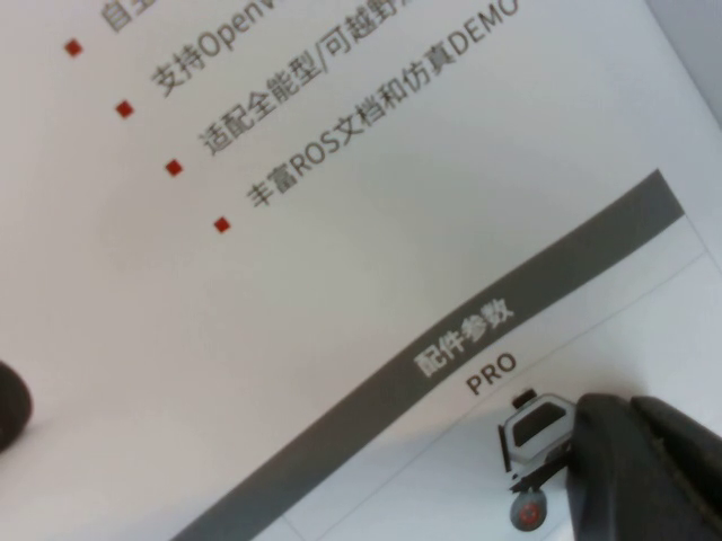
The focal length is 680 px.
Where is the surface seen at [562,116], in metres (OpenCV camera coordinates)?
(0.035, -0.028, 0.117)

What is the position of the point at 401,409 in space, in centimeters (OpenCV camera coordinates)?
(0.8, 2.3, 12.1)

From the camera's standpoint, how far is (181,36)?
11.1 centimetres

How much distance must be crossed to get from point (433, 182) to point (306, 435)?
50mm

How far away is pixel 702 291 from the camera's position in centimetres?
11.9

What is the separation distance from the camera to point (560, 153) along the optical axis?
0.117 m

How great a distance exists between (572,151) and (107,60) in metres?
0.078

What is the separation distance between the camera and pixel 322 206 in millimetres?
119

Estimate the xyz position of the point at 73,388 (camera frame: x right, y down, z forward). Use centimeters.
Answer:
(-4.9, 1.9, 11.8)

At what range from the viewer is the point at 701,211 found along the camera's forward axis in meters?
0.119

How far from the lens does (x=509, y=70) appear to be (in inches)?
4.57

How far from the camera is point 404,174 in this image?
11.9 cm

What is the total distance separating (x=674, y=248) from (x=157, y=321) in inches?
3.59

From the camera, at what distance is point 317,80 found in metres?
0.115

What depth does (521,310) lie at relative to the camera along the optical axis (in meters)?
0.120

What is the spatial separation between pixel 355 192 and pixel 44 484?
7.4cm

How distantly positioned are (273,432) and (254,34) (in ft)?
0.224
